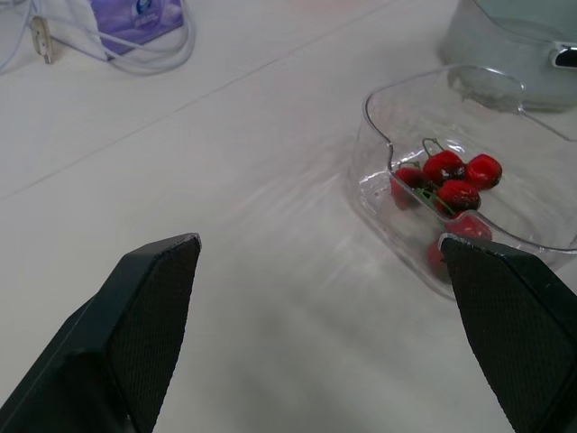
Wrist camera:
Depth reading at pixel column 485, row 174? Measure in mm. Answer in JSON. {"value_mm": 282}
Depth reading at pixel column 288, row 403? Measure in mm. Answer in JSON. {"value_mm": 175}
Depth reading at pixel column 392, row 392? Measure in mm. Answer in JSON. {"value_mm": 186}
Depth reading at pixel column 396, row 366? Measure in mm. Answer in JSON. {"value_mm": 196}
Depth reading at pixel column 166, row 132? Measure in mm. Answer in JSON. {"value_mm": 301}
